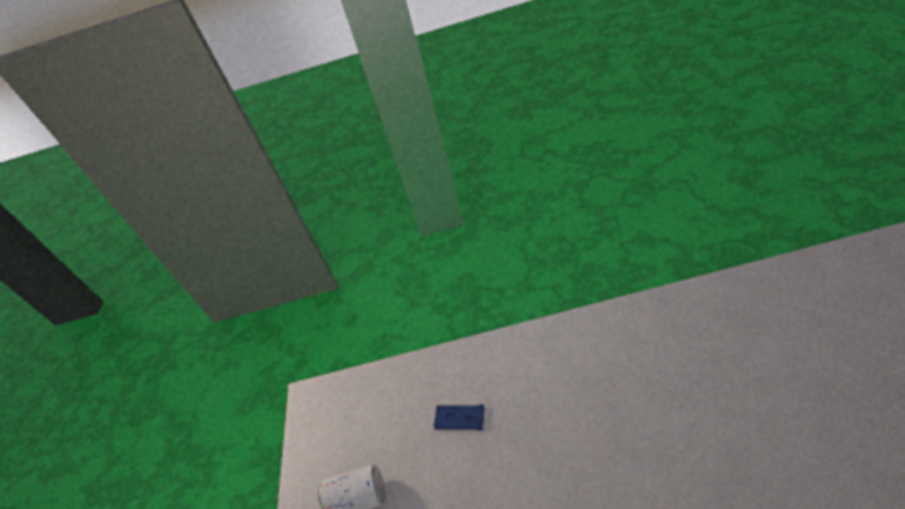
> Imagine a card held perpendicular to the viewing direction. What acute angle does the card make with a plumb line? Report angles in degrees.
41
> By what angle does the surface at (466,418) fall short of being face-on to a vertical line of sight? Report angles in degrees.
2
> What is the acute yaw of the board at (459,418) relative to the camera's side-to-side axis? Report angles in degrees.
7
